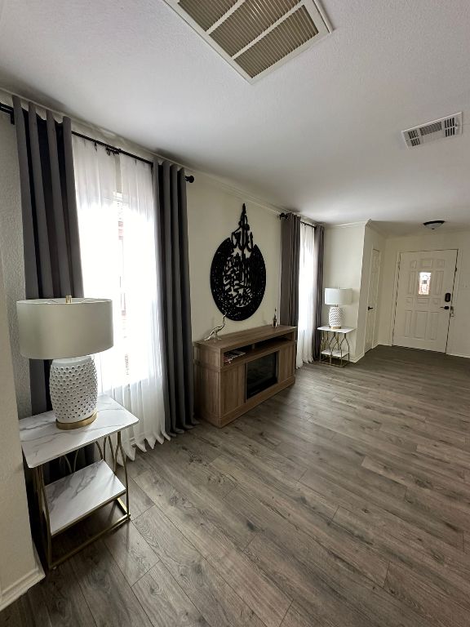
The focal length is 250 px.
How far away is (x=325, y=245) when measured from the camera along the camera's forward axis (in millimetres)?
4801

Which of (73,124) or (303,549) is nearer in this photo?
(303,549)

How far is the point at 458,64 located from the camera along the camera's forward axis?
1190 mm

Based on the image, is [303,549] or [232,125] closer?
[303,549]

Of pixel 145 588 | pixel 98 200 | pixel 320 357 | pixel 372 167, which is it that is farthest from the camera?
pixel 320 357

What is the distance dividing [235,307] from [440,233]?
482cm

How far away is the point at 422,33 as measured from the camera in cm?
105

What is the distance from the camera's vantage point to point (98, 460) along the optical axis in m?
1.88

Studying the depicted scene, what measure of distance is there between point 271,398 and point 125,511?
1967 millimetres

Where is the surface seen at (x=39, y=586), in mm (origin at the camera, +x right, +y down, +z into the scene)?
(-929, 1298, 1197)

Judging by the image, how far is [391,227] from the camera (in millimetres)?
4684

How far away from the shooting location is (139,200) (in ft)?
6.72

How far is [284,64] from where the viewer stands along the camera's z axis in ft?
3.98

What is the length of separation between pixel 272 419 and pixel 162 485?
1.27m

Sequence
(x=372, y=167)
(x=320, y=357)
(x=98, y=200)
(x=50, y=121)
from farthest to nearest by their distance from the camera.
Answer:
(x=320, y=357)
(x=372, y=167)
(x=98, y=200)
(x=50, y=121)

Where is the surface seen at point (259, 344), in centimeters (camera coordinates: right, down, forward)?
(32, 40, 326)

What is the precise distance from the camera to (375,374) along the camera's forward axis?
13.2ft

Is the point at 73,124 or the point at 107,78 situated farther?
the point at 73,124

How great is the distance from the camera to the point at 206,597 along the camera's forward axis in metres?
1.16

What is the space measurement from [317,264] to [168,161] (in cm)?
322

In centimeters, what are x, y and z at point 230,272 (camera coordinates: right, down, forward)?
(-5, -49, 297)

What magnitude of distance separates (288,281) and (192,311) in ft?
5.93

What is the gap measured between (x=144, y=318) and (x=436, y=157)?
2.78 m
